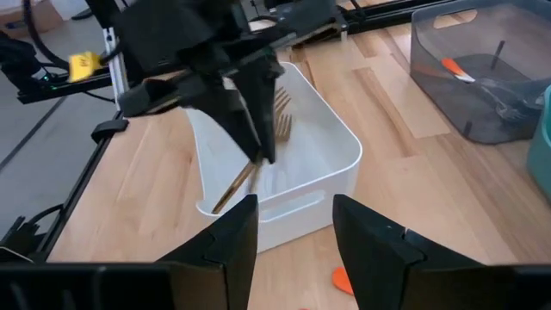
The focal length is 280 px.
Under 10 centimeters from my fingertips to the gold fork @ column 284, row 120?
no
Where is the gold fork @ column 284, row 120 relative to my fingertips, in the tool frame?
right by 0.3 centimeters / down by 3.0 centimeters / forward by 27.3 centimeters
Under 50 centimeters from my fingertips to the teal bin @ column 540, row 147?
yes
